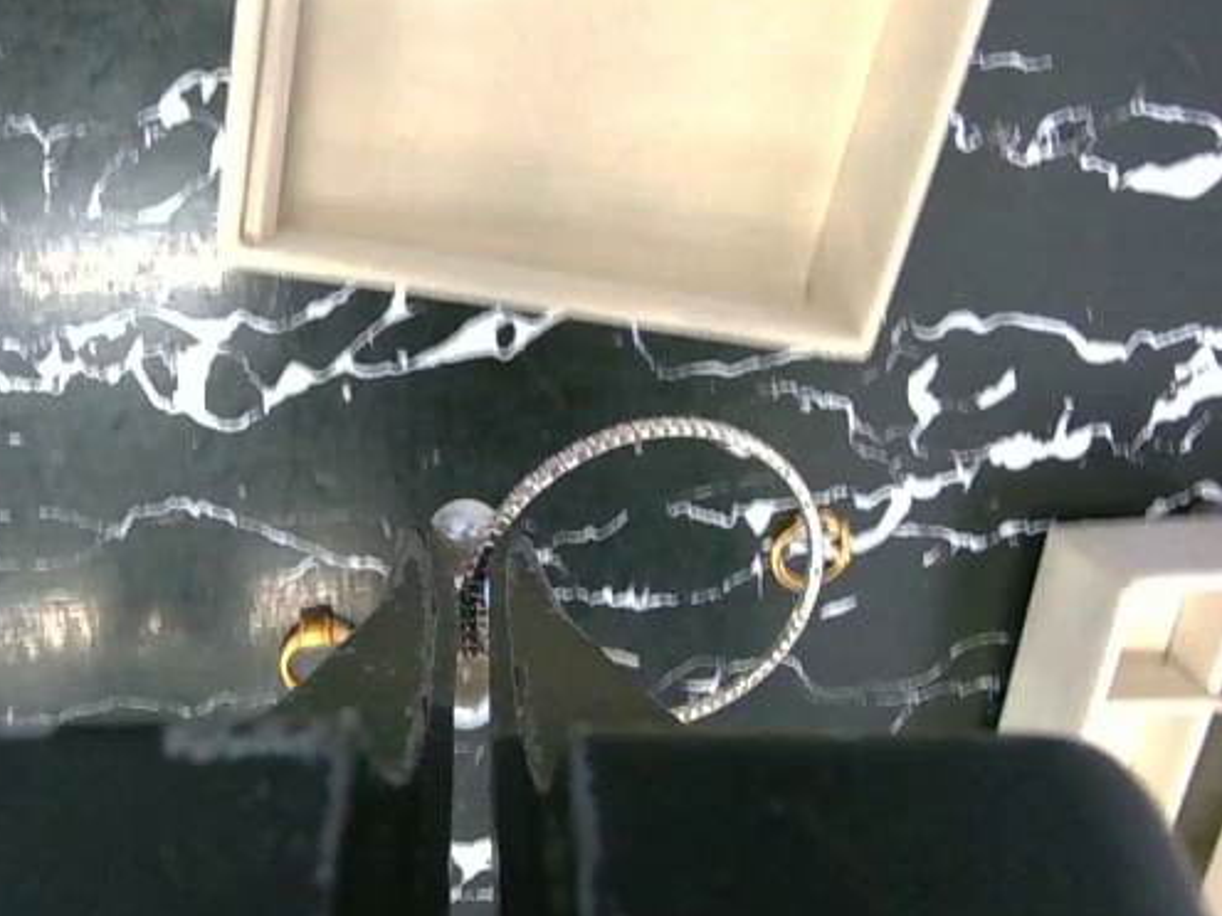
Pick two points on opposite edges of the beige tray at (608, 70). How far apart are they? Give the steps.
Actual span ≈ 13.2 cm
Edge pixels: (238, 19), (956, 87)
Span in the image = √((956 − 238)² + (87 − 19)²) = 721 px
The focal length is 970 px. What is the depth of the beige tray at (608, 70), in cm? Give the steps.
Depth = focal length × actual span ÷ span in the image = 970 × 13.2 ÷ 721 = 17.8 cm
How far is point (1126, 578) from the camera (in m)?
0.232
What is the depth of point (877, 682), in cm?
27.2
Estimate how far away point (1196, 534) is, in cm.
25.0
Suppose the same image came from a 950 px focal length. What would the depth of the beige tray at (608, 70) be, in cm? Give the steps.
Depth = focal length × actual span ÷ span in the image = 950 × 13.2 ÷ 721 = 17.4 cm
